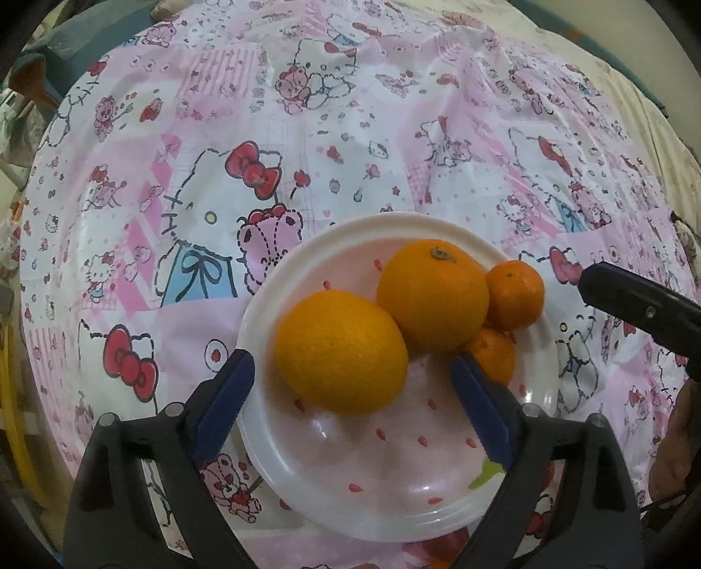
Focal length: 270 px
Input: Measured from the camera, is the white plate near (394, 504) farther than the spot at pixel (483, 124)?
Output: no
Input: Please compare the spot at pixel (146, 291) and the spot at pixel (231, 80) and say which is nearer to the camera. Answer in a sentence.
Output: Of the spot at pixel (231, 80) and the spot at pixel (146, 291), the one nearer the lens is the spot at pixel (146, 291).
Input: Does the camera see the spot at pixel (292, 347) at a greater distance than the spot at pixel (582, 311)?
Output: no
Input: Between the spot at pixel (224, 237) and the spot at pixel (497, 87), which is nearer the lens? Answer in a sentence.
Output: Of the spot at pixel (497, 87) and the spot at pixel (224, 237), the one in front from the camera's view is the spot at pixel (224, 237).
